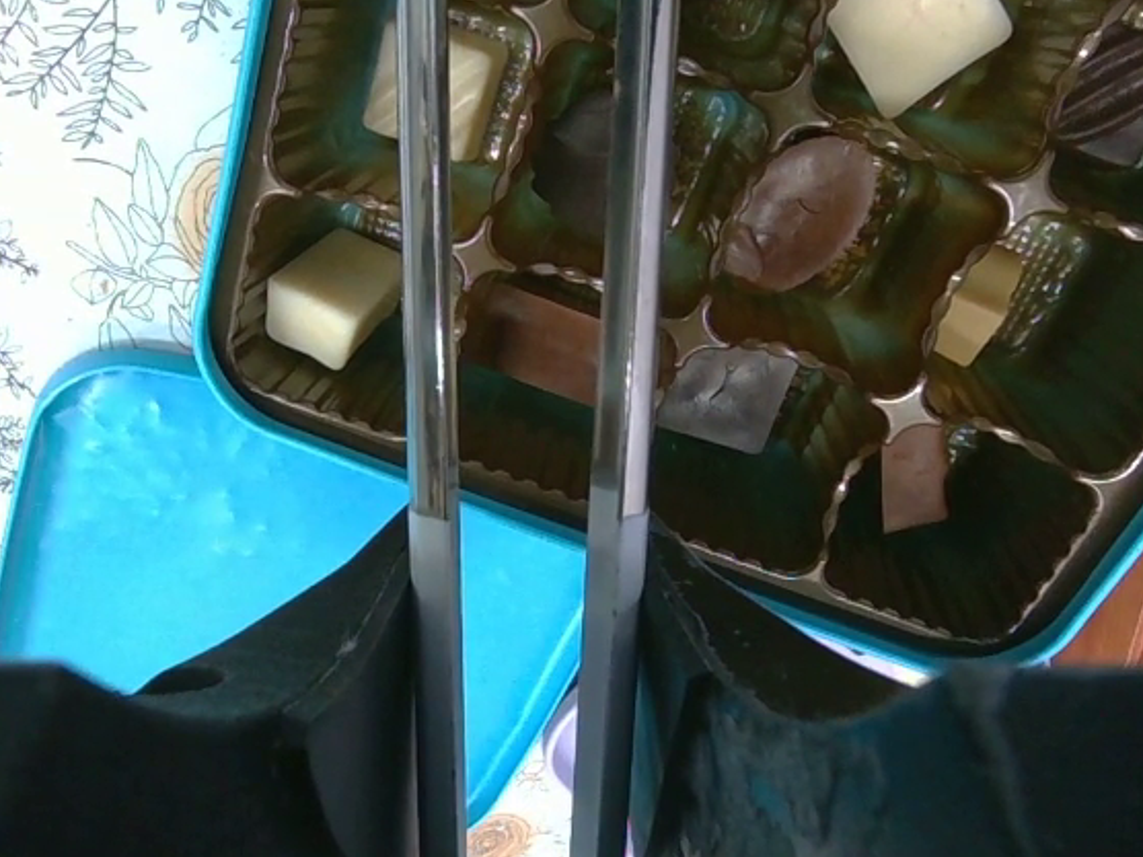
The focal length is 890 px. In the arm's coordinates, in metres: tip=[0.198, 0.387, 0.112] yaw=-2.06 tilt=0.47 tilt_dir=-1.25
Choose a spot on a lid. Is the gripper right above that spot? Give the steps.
Lid: pixel (188, 516)
Going straight down, the gripper lands at: (401, 278)
Offset right in the picture ≈ -0.066 m
Offset up in the picture ≈ -0.063 m
Picture right, in the arm's axes = (cos(yaw), sin(yaw)) = (cos(-2.06), sin(-2.06)) = (-0.470, -0.883)
Picture up, in the arm's axes = (-sin(yaw), cos(yaw)) = (0.883, -0.470)
Move = offset right × picture right + offset up × picture up = -0.066 × (-0.470, -0.883) + (-0.063) × (0.883, -0.470) = (-0.025, 0.088) m
Target = tip + move = (0.198, 0.387) + (-0.025, 0.088) = (0.173, 0.475) m
Distance to move = √((-0.025)² + 0.088²) = 0.091 m
Lined up (within 0.02 m)? 0.091 ≥ 0.02, so no
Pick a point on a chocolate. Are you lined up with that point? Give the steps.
Chocolate: pixel (794, 229)
Going straight down, the gripper lands at: (401, 278)
Offset right in the picture ≈ 0.072 m
Offset up in the picture ≈ 0.026 m
Picture right, in the arm's axes = (cos(yaw), sin(yaw)) = (cos(-2.06), sin(-2.06)) = (-0.470, -0.883)
Picture up, in the arm's axes = (-sin(yaw), cos(yaw)) = (0.883, -0.470)
Move = offset right × picture right + offset up × picture up = 0.072 × (-0.470, -0.883) + 0.026 × (0.883, -0.470) = (-0.011, -0.076) m
Target = tip + move = (0.198, 0.387) + (-0.011, -0.076) = (0.187, 0.311) m
Distance to move = √((-0.011)² + (-0.076)²) = 0.077 m
Lined up (within 0.02 m)? 0.077 ≥ 0.02, so no
